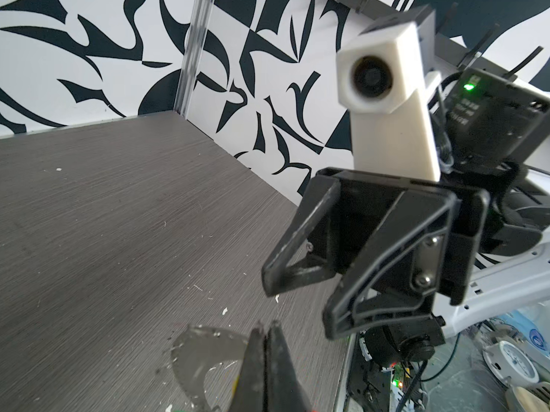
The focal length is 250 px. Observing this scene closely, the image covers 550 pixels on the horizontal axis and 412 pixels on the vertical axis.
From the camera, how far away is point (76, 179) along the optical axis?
441 mm

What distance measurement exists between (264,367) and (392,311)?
0.079 m

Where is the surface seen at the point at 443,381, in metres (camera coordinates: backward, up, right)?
(-0.497, -0.317, 0.322)

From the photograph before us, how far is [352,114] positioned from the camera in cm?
15.2

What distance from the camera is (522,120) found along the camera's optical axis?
0.160m

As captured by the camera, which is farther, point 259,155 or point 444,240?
point 259,155

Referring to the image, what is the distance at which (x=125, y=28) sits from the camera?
54.1 centimetres

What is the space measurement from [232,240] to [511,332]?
736 millimetres

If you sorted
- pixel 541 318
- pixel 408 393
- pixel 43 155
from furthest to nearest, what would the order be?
1. pixel 541 318
2. pixel 43 155
3. pixel 408 393

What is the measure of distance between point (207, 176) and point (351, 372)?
1.601 ft

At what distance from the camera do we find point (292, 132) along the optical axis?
710 mm

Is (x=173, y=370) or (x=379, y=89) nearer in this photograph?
(x=379, y=89)

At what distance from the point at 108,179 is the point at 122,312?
0.262 m

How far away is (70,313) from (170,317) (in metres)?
0.122

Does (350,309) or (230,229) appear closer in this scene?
(350,309)

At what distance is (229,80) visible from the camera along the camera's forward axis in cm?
73.1

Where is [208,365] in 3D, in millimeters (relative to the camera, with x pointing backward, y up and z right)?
(-337, -203, -91)

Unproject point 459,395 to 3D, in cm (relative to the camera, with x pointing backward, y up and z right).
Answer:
(-49.2, -33.6, 34.8)

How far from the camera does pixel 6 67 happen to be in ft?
1.341

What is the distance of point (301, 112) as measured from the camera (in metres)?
0.679

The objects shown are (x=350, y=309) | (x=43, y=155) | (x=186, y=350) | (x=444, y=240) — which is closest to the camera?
(x=350, y=309)

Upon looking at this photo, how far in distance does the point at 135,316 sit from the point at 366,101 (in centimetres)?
37.0

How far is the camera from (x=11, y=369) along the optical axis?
0.250 metres
